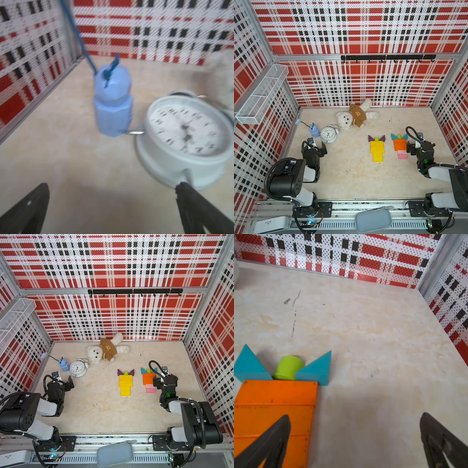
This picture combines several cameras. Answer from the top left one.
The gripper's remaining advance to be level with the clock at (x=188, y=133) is 6.9 cm.
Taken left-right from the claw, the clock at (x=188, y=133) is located 9.1 cm to the right.
